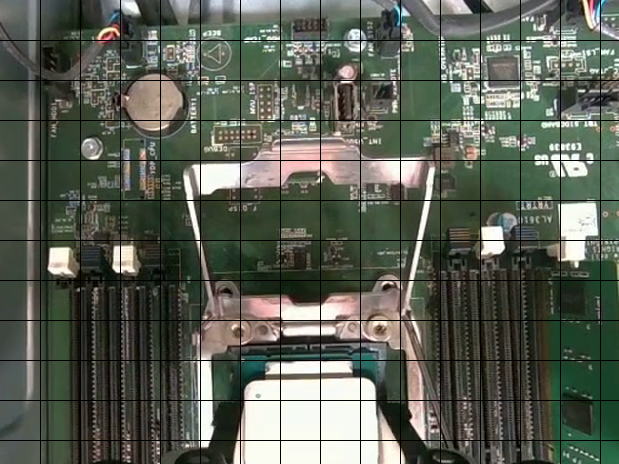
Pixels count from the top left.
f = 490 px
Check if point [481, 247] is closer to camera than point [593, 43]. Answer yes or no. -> Yes
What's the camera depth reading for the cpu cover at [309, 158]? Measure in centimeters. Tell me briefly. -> Depth: 16.6 centimetres.
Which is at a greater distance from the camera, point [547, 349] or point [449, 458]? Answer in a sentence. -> Point [547, 349] sits farther back.
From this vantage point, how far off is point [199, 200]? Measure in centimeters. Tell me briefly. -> Roughly 16.7 centimetres.
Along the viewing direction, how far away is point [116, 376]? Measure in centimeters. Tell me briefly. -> About 16.0 centimetres.
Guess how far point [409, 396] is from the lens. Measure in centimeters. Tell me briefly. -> 16.3 centimetres, roughly.
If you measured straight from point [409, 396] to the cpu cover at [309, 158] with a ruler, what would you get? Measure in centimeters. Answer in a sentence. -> The distance is about 8.7 centimetres.
